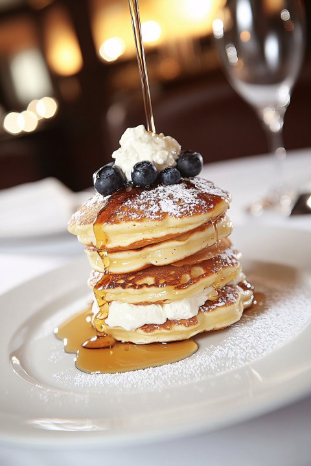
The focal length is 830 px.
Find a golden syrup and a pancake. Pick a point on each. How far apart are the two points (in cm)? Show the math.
Golden syrup: pixel (114, 349), depth ≈ 47.5 cm
Pancake: pixel (147, 213), depth ≈ 46.1 cm
Difference in the image plane ≈ 8.0 cm
Depth difference = 47.5 − 46.1 = 1.4 cm
Total distance = √(difference in the image plane² + depth difference²) = √(8.0² + 1.4²) = 8.1 cm
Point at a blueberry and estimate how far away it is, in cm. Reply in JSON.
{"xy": [108, 179], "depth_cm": 48.0}
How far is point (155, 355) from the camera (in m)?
0.458
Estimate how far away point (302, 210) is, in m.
0.611
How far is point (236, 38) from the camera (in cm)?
62.5
